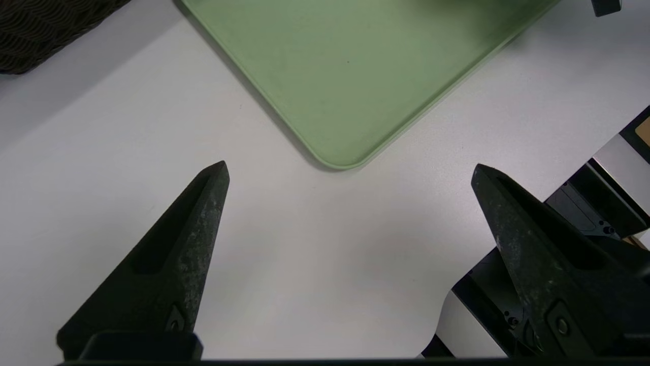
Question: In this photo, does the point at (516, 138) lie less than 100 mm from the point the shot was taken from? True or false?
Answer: False

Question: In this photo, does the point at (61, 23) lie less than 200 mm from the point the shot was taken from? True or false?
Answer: False

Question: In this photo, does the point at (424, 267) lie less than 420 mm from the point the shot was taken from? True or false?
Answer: True

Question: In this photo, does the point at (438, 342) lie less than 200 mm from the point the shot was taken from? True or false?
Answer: False

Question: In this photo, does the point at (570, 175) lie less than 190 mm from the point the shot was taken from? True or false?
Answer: False

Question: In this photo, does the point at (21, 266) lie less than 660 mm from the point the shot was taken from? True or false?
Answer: True

